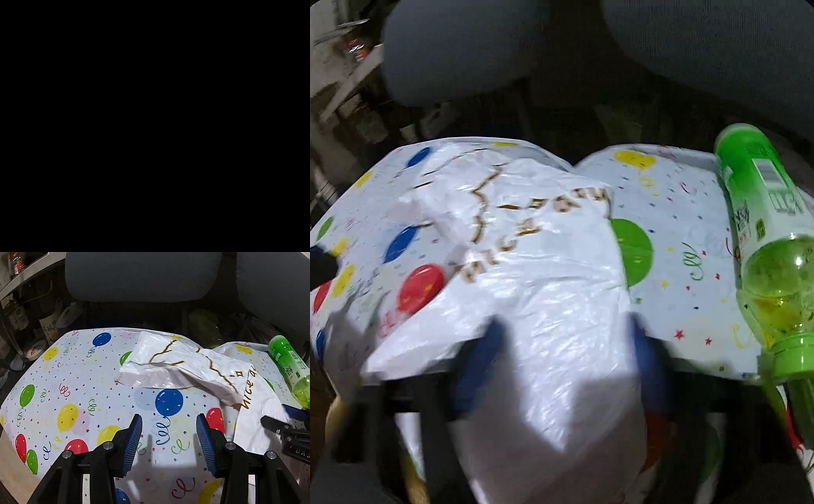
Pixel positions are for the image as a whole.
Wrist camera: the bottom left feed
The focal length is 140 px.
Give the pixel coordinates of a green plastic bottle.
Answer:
[293,367]

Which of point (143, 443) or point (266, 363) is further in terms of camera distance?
point (266, 363)

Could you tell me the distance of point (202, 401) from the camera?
0.189 meters

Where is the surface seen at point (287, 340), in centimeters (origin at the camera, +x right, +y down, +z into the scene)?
(32.7, -9.9, 24.0)

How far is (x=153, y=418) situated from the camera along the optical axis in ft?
0.589

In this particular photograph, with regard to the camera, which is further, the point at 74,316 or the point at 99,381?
the point at 74,316

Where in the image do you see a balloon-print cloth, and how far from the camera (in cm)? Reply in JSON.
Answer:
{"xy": [78, 400], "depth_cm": 20.3}

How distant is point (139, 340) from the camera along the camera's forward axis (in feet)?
0.896

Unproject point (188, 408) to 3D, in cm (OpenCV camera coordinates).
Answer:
(4.4, 4.0, 18.4)

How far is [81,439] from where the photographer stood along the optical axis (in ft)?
0.526

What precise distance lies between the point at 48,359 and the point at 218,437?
1.160 ft

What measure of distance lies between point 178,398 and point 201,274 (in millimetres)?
247

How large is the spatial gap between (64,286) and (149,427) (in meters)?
1.094

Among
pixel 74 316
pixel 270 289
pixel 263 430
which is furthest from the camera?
pixel 74 316

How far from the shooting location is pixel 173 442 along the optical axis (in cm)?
15.5

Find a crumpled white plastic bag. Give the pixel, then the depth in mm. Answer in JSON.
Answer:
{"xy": [190, 367], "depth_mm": 205}

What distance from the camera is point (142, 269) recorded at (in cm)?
24.5

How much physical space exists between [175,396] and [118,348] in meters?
0.168

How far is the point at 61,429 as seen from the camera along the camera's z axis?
6.61 inches

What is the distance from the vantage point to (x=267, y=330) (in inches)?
21.48
